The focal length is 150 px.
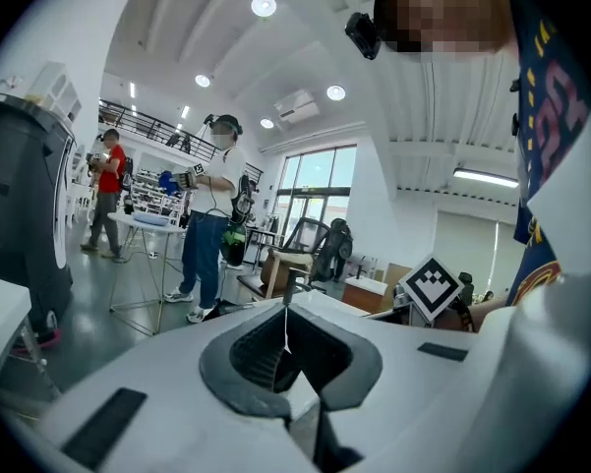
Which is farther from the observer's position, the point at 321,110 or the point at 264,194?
the point at 264,194

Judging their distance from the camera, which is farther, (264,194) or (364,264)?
(264,194)

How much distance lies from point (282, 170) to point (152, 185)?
5092 millimetres

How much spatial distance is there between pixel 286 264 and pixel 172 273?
5.204 ft

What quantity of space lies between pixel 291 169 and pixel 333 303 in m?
6.152

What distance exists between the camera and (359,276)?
5.679 feet

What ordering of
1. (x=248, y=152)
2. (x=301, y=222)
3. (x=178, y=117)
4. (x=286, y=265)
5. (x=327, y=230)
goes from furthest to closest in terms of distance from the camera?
1. (x=248, y=152)
2. (x=178, y=117)
3. (x=327, y=230)
4. (x=301, y=222)
5. (x=286, y=265)

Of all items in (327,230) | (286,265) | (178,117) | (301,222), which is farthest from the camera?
(178,117)

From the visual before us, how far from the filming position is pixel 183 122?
358.4 centimetres

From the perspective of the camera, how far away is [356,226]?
4035 millimetres

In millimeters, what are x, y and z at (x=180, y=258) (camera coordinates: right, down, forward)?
(-1872, 367, 2029)

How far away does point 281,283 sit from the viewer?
94.4cm

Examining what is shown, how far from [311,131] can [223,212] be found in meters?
5.487

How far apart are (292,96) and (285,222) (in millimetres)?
4491

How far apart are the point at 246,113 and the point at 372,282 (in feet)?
22.715

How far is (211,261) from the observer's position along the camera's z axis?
36.42 inches

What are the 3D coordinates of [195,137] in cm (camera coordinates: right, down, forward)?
(-362.2, -364.2, 411.0)

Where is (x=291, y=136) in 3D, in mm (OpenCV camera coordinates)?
(-118, -4079, 5331)

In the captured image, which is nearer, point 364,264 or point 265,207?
point 364,264

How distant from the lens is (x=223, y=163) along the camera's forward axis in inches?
33.53

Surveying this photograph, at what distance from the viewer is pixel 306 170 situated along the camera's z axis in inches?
220.09

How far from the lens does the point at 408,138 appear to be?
5.754 ft

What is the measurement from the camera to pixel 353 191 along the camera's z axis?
417.7cm
